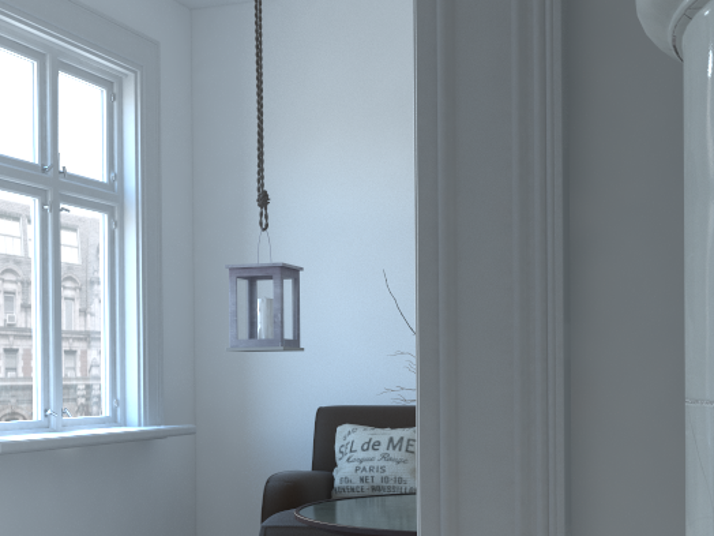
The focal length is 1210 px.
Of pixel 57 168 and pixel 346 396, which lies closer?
pixel 57 168

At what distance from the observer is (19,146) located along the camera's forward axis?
491 centimetres

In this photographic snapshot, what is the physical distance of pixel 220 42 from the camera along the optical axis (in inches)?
241

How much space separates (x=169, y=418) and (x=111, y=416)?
0.44m

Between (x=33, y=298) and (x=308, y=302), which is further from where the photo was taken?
(x=308, y=302)

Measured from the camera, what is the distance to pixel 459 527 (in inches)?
54.6

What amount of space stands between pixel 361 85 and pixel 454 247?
450 centimetres

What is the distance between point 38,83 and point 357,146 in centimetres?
154

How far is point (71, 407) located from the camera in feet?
16.9

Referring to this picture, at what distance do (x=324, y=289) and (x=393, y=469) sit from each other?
42.7 inches

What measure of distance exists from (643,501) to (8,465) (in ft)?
12.0

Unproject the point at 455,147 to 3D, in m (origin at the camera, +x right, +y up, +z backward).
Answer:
(0.11, 0.14, -1.43)

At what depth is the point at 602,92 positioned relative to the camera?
4.68 ft

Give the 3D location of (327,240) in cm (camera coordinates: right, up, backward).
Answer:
(-14, 13, -584)

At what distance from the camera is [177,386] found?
231 inches

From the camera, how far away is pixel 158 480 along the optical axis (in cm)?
564

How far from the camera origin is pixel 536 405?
4.49 ft

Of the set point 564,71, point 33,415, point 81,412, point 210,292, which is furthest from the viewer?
point 210,292

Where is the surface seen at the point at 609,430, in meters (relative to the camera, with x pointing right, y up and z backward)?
(0.29, -0.19, -1.39)

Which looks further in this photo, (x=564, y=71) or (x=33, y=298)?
(x=33, y=298)

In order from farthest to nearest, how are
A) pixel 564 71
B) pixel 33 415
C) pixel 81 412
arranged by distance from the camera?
pixel 81 412
pixel 33 415
pixel 564 71

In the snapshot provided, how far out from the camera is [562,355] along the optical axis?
53.5 inches

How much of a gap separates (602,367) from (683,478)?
15 centimetres
